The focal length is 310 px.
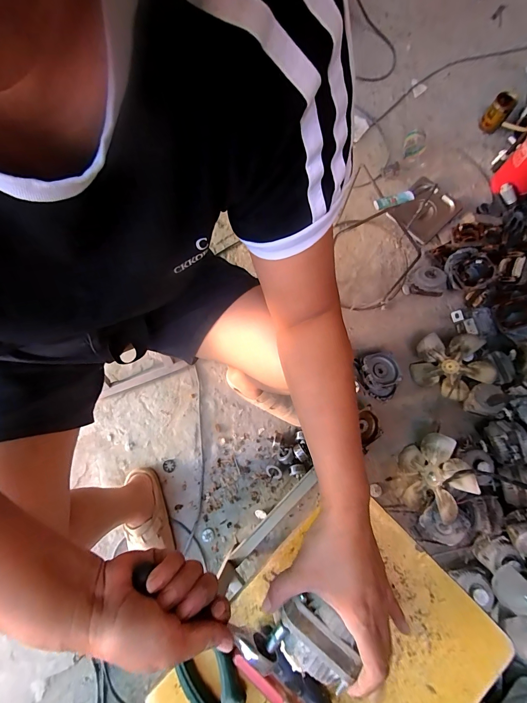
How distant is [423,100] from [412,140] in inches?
9.53

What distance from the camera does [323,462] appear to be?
0.989 feet

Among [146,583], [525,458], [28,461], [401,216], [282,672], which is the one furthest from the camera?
[401,216]

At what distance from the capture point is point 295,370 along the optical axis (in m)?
0.331

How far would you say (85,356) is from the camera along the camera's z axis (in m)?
0.427

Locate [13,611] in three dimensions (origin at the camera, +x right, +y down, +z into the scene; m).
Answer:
(-0.170, 0.177, 0.211)

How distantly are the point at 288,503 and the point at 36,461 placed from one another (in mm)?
511

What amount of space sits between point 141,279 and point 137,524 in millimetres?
632

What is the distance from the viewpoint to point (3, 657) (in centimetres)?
69.6

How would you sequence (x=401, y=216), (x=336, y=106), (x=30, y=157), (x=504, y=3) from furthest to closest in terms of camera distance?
(x=504, y=3)
(x=401, y=216)
(x=336, y=106)
(x=30, y=157)

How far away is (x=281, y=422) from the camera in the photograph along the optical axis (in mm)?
815

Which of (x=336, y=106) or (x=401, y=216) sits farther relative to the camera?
(x=401, y=216)

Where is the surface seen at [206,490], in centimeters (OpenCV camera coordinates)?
(-14.5, 35.1, 78.4)

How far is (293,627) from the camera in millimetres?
277

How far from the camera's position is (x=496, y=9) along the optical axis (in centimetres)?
108.7

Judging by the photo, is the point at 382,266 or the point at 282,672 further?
the point at 382,266

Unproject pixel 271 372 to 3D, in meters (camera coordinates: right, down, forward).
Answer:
(0.011, 0.029, 0.436)

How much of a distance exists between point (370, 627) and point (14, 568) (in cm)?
28.3

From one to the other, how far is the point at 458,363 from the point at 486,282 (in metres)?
0.219

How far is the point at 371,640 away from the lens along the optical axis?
0.258 m

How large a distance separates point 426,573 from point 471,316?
66.7cm

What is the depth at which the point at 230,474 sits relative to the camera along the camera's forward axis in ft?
2.588

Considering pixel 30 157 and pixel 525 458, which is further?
pixel 525 458
